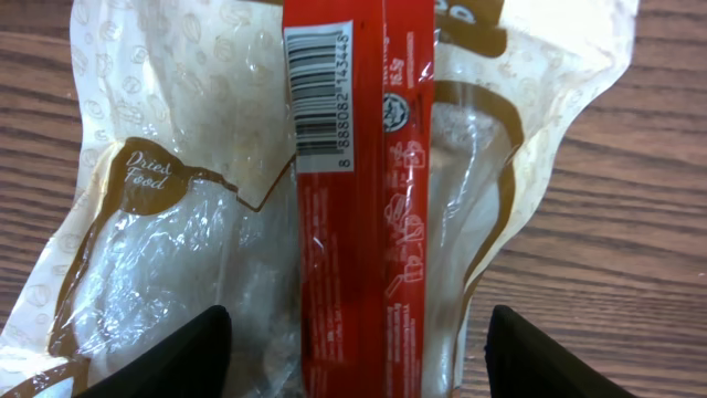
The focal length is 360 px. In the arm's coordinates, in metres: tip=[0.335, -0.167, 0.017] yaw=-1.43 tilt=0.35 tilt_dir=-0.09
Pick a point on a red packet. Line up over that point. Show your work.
Red packet: at (361, 227)
Where the gripper would land: (351, 327)
Error right in the image ≈ 0.001 m
Error up in the image ≈ 0.029 m
Image right, in the arm's axes = (cos(yaw), sin(yaw)) = (cos(-1.43), sin(-1.43)) = (0.140, -0.990)
Image up, in the arm's axes = (-sin(yaw), cos(yaw)) = (0.990, 0.140)
Move = error right * image right + error up * image up = 0.001 * (0.140, -0.990) + 0.029 * (0.990, 0.140) = (0.029, 0.003) m
New position = tip + move = (0.335, -0.167) + (0.029, 0.003) = (0.364, -0.164) m
Length of the move = sqrt(0.029^2 + 0.003^2) = 0.029 m
Already lined up (within 0.02 m)? 0.029 >= 0.02, so no
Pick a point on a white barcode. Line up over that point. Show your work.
White barcode: at (317, 44)
Where the gripper would land: (351, 327)
Error right in the image ≈ -0.008 m
Error up in the image ≈ 0.069 m
Image right, in the arm's axes = (cos(yaw), sin(yaw)) = (cos(-1.43), sin(-1.43)) = (0.140, -0.990)
Image up, in the arm's axes = (-sin(yaw), cos(yaw)) = (0.990, 0.140)
Move = error right * image right + error up * image up = -0.008 * (0.140, -0.990) + 0.069 * (0.990, 0.140) = (0.067, 0.018) m
New position = tip + move = (0.335, -0.167) + (0.067, 0.018) = (0.402, -0.149) m
Length of the move = sqrt(0.067^2 + 0.018^2) = 0.069 m
Already lined up (within 0.02 m)? 0.069 >= 0.02, so no
